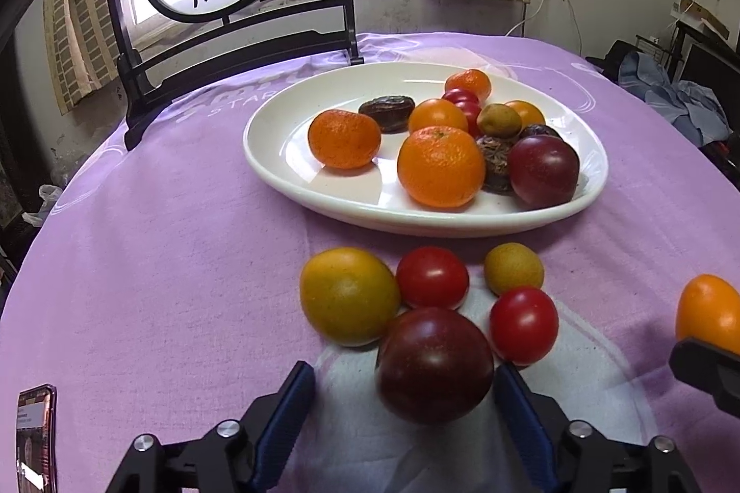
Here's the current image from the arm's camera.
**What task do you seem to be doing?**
Picking up small round produce

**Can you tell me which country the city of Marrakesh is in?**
Marrakesh is in Morocco.

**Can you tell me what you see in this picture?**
A gripper is around a dark round fruit on a purple tablecloth, with other small red and yellowish fruits nearby and a white plate of assorted fruit behind.

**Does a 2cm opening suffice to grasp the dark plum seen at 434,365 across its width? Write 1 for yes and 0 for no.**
0

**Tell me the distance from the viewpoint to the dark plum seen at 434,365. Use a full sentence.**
The camera sees the dark plum seen at 434,365 at a depth of 8.9cm.

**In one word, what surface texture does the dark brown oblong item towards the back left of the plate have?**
Wrinkled

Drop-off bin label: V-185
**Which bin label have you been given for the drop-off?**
The drop-off bin label is V-185.

